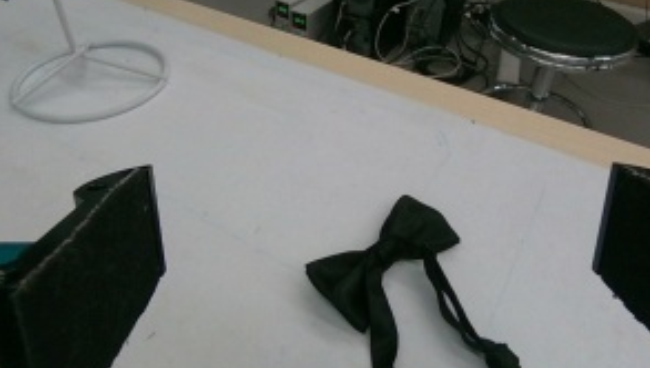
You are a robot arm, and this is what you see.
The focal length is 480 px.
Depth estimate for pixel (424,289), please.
0.277 m

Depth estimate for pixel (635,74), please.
1.666 m

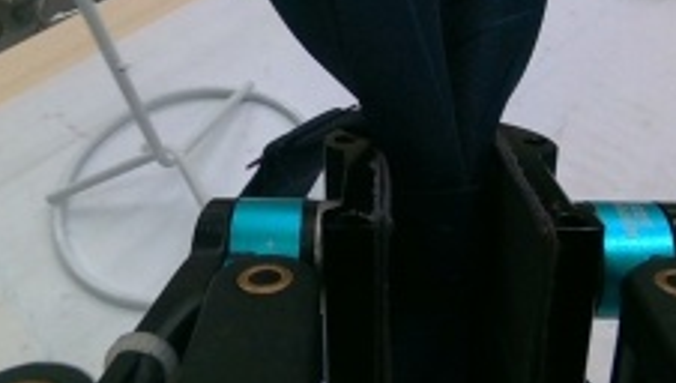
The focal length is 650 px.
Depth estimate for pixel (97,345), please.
0.290 m

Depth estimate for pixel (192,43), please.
0.403 m

